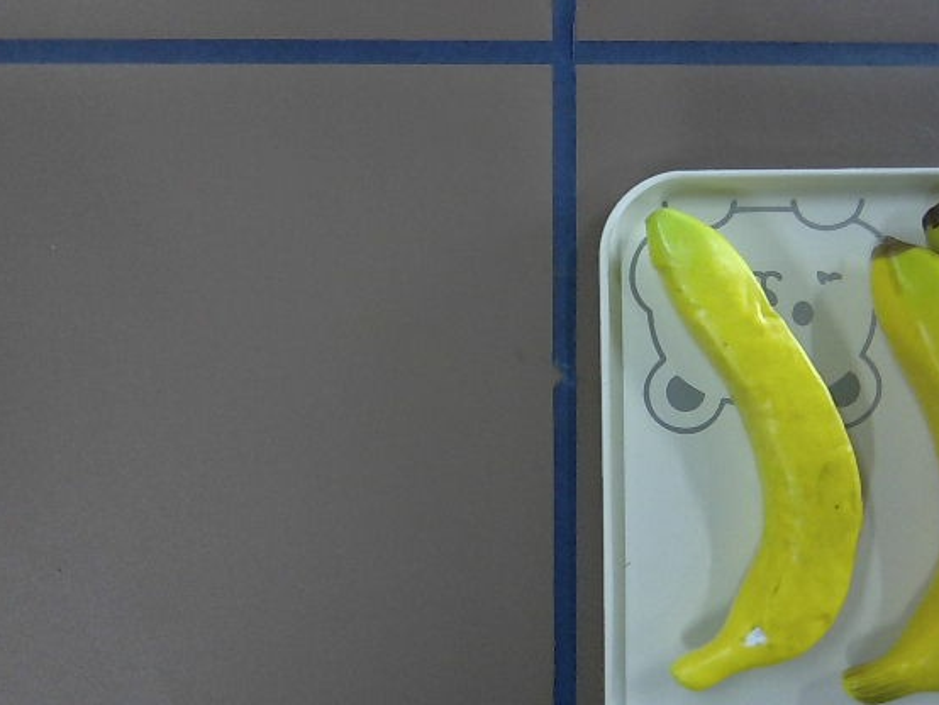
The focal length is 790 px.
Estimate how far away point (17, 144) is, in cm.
32.4
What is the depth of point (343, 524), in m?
0.34
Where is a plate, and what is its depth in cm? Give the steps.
Pixel: (680, 480)
Opposite edges: (604, 436), (929, 436)
Size in pixels = 929 - 604 = 325 px
Physical size ≈ 14.7 cm
Distance from the camera = focal length × physical size / size in pixels = 790 × 14.7 / 325 = 35.7 cm
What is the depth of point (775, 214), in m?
0.34
